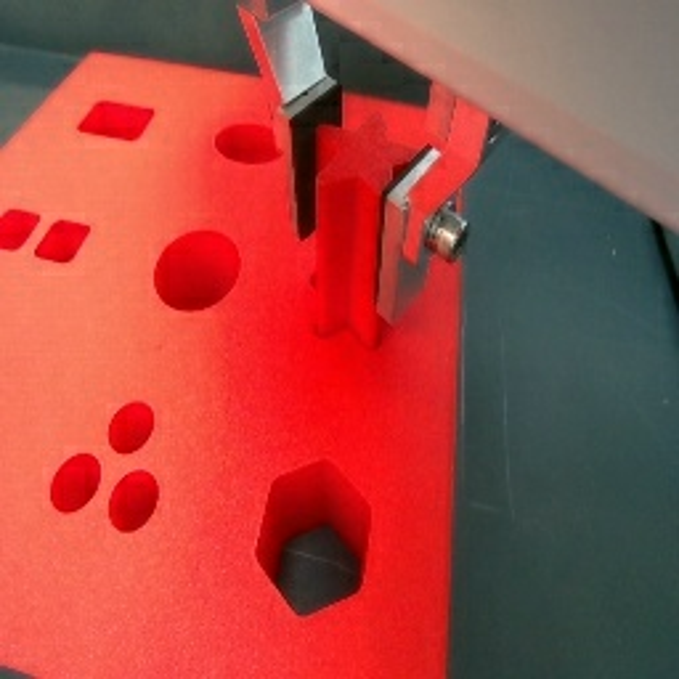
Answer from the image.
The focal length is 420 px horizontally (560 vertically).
depth at the spot at (62, 425) = 140 millimeters.
the block at (186, 399) camera distance = 146 millimeters.
estimated depth of the spot at (306, 545) = 175 millimeters.
distance to the spot at (189, 27) minus distance to the spot at (27, 327) = 164 millimeters.
closer one (the spot at (197, 86), the spot at (547, 35)) = The spot at (547, 35).
